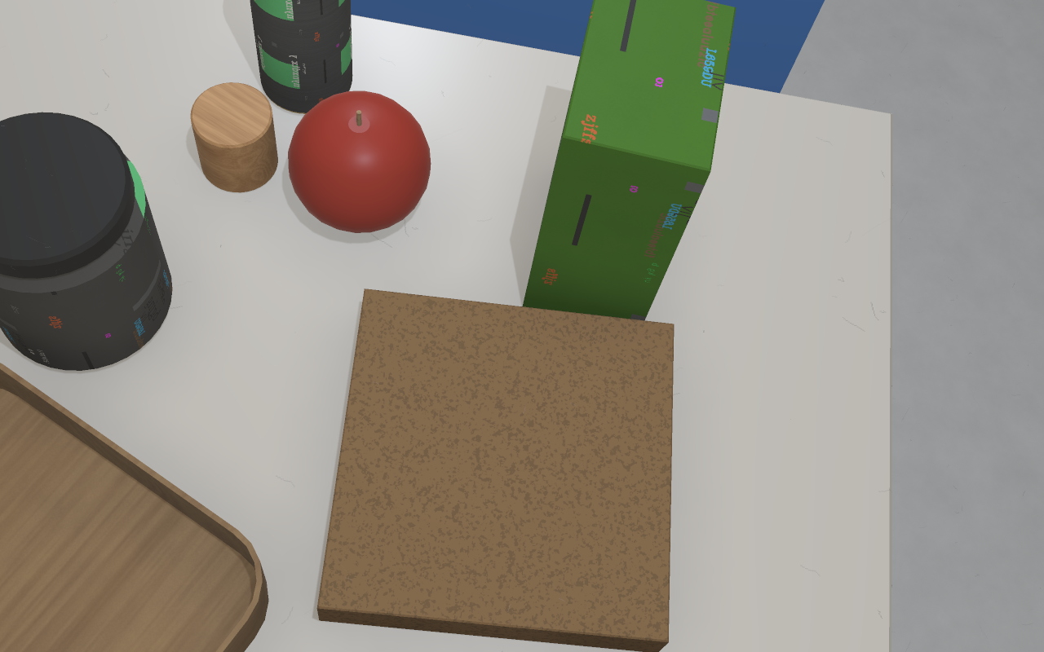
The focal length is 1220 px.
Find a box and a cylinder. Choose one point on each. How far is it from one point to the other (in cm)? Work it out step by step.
Box: pixel (504, 475), depth ≈ 59.2 cm
Cylinder: pixel (235, 137), depth ≈ 63.9 cm
Difference across the image ≈ 22.3 cm
Depth difference = 63.9 - 59.2 = 4.7 cm
Total distance = √(difference across the image² + depth difference²) = √(22.3² + 4.7²) = 22.8 cm
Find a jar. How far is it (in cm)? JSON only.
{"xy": [76, 245], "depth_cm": 52.9}
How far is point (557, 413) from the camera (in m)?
0.610
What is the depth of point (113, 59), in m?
0.707
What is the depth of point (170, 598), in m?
0.572
